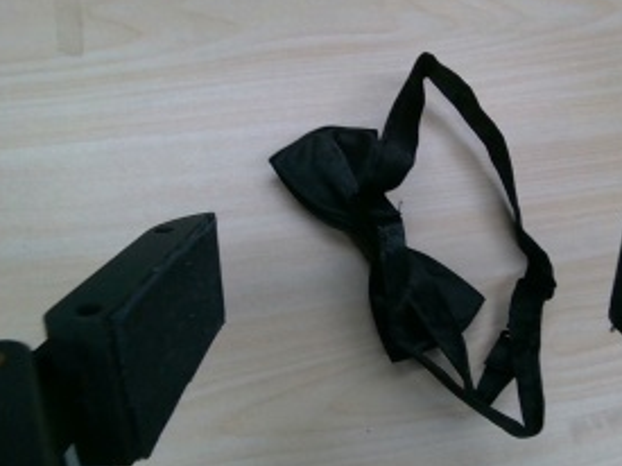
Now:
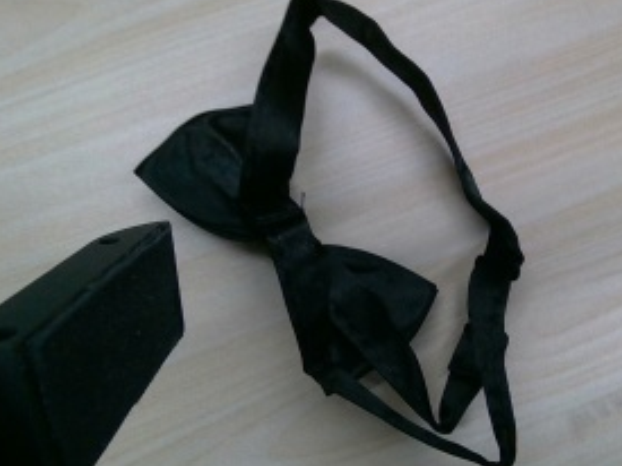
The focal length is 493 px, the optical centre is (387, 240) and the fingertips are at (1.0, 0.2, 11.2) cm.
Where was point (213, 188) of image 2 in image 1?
[326, 184]
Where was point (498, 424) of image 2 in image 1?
[528, 399]
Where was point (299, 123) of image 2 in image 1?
[415, 147]
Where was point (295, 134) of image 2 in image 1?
[411, 154]
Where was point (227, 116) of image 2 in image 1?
[343, 132]
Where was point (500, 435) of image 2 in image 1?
[528, 409]
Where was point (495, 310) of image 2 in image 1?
[533, 317]
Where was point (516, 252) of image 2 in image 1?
[551, 279]
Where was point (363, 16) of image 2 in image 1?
[461, 82]
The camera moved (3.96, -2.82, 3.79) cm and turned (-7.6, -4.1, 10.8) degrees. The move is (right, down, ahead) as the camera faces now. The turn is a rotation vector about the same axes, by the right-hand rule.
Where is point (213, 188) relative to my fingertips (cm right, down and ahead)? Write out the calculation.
Match in image 1: (326, 184)
Lens distortion: small
Without the rotation = (326, 184) rotated by (7.6, 4.1, -10.8) degrees = (345, 127)
Parallax in x = 345 - 213 = 132 px
Pixels from centre = 345 - 387 = -42 px
Depth = (focal length * move right - pixels from centre * move ahead) / parallax = (493 * 3.96 - (-42) * 3.79) / 132 = (1952.28 - (-159.18)) / 132 = 2111.46 / 132 = 16.0 cm
Right of the camera = (x - centre x) * depth / focal length = (213 - 387) * 16.0 / 493 = -5.6 cm
Down from the camera = (y - centre y) * depth / focal length = (188 - 240) * 16.0 / 493 = -1.7 cm
Offset = (right, down, depth) - fingertips = (-5.6, -1.7, 16.0) - (1.0, 0.2, 11.2) = (-6.6, -1.9, 4.8) cm
Would the fingertips close on that exact spot? no
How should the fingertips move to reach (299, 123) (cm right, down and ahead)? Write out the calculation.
Match in image 1: (415, 147)
Lens distortion: small
Without the rotation = (415, 147) rotated by (7.6, 4.1, -10.8) degrees = (427, 70)
Parallax in x = 427 - 299 = 128 px
Pixels from centre = 427 - 387 = 40 px
Depth = (focal length * move right - pixels from centre * move ahead) / parallax = (493 * 3.96 - 40 * 3.79) / 128 = (1952.28 - 151.6) / 128 = 1800.68 / 128 = 14.1 cm
Right of the camera = (x - centre x) * depth / focal length = (299 - 387) * 14.1 / 493 = -2.5 cm
Down from the camera = (y - centre y) * depth / focal length = (123 - 240) * 14.1 / 493 = -3.3 cm
Offset = (right, down, depth) - fingertips = (-2.5, -3.3, 14.1) - (1.0, 0.2, 11.2) = (-3.5, -3.5, 2.9) cm
Would the fingertips close on that exact spot? no
